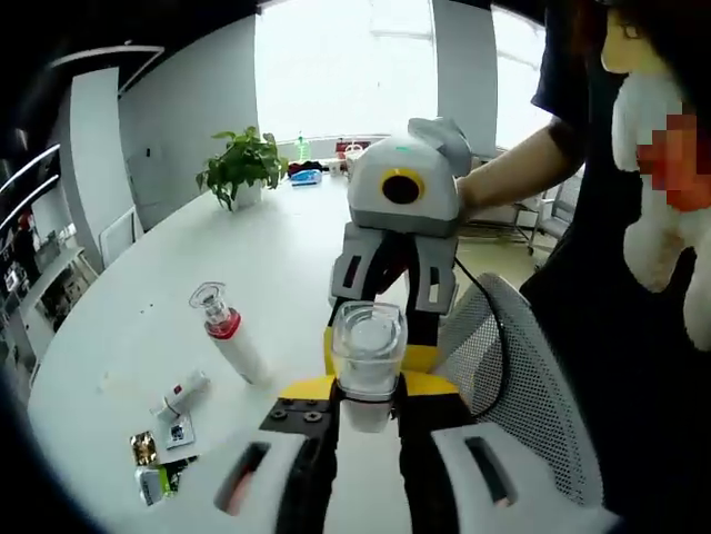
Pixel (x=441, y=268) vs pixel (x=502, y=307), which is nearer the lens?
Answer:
pixel (x=441, y=268)
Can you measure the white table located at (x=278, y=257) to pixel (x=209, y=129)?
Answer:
250.3 cm
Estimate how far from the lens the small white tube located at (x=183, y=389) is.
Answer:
23.0 cm
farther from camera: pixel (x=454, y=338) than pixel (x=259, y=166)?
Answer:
no
